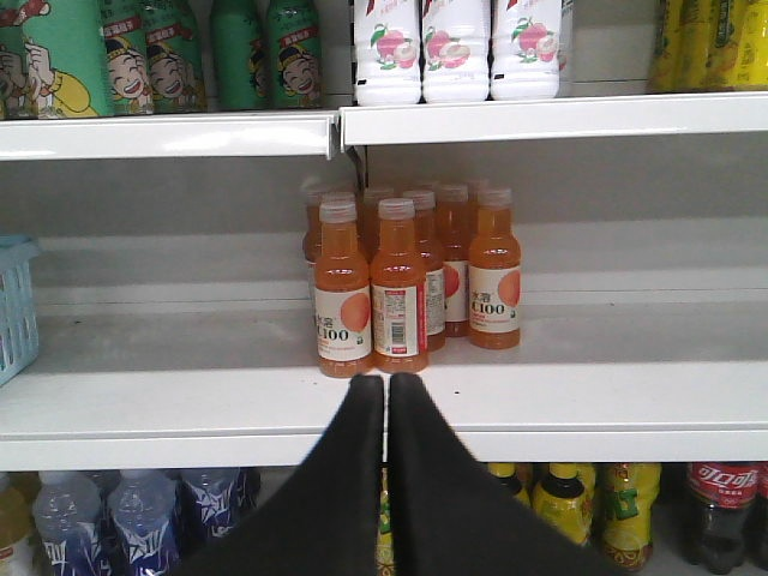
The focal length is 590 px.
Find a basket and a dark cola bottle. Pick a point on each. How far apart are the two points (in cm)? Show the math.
Basket: pixel (19, 342), depth ≈ 70.6 cm
Dark cola bottle: pixel (721, 486), depth ≈ 72.1 cm
Offset in the image plane ≈ 85.2 cm
Depth offset = 72.1 - 70.6 = 1.5 cm
Straight-line distance = √(offset in the image plane² + depth offset²) = √(85.2² + 1.5²) = 85.2 cm
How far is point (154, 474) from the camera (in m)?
0.699
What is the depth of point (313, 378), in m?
0.679
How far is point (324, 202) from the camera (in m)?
0.653
